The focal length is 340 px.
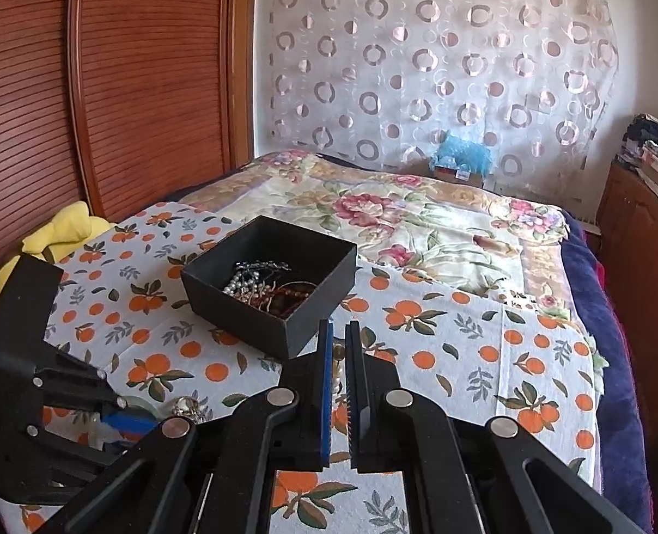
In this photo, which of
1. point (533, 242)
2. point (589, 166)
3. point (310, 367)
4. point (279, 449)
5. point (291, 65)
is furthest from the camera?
point (291, 65)

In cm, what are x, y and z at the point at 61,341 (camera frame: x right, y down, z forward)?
(-29.7, 8.7, 27.8)

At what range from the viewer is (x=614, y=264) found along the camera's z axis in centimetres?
133.5

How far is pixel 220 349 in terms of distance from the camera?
295 mm

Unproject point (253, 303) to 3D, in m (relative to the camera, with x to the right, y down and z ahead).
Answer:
(-0.075, 0.037, 0.328)

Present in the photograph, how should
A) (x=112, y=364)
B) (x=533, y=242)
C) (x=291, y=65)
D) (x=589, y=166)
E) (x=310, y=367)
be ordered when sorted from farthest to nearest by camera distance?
(x=291, y=65), (x=589, y=166), (x=533, y=242), (x=112, y=364), (x=310, y=367)

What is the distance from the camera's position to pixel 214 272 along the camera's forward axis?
34.2 centimetres

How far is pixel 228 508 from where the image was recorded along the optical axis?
47 millimetres

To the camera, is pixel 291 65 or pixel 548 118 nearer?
pixel 548 118

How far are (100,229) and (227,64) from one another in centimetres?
94.2

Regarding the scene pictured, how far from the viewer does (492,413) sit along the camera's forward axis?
0.777 ft

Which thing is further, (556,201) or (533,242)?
(556,201)

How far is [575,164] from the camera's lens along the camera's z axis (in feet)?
5.090

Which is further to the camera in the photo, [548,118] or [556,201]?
[556,201]

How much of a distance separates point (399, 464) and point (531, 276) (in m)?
0.986

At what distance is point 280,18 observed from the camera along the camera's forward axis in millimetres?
1813

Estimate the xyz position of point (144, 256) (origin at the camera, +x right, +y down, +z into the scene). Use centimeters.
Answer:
(-25.3, -1.1, 41.2)

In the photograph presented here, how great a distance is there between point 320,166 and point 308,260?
1.203 meters

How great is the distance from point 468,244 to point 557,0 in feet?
5.437

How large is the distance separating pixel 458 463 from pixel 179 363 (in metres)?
0.279

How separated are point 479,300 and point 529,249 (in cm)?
82.5

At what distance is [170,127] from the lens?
1.072 meters

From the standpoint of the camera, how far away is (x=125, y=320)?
0.316 metres
